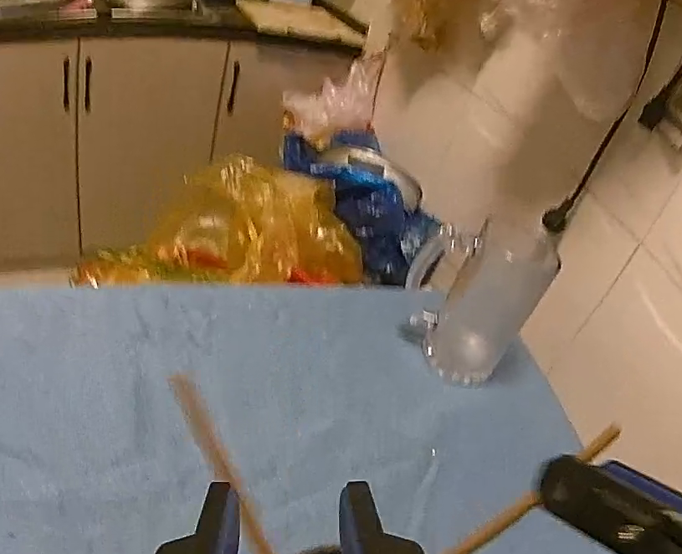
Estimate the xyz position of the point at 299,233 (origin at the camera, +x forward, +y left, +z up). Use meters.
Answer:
(0.836, 0.066, 0.071)

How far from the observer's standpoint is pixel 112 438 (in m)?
0.335

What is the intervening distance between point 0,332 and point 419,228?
726 millimetres

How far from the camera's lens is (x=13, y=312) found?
0.394 metres

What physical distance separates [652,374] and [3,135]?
1422 mm

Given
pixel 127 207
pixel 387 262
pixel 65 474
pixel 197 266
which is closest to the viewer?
pixel 65 474

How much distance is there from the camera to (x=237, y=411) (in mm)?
389

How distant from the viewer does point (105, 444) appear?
32.9 centimetres

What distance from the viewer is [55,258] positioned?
54.11 inches

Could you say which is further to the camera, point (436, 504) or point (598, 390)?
point (598, 390)

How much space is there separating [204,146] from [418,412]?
1.086 metres

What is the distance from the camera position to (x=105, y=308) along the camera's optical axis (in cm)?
43.0

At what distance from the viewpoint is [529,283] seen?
16.63 inches

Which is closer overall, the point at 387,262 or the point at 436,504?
the point at 436,504

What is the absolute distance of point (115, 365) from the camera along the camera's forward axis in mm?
387

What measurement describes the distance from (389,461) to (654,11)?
596 mm

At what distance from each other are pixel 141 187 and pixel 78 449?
1140mm

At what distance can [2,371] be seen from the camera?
0.345 m

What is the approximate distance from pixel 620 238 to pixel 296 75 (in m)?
0.940

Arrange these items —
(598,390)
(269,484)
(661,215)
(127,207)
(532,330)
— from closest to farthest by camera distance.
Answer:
(269,484) < (661,215) < (598,390) < (532,330) < (127,207)

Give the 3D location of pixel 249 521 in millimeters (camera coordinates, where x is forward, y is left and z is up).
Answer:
(311, 60, -162)

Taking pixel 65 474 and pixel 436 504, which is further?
pixel 436 504

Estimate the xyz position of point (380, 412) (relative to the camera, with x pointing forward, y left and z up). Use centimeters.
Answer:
(43.2, -3.5, -11.5)
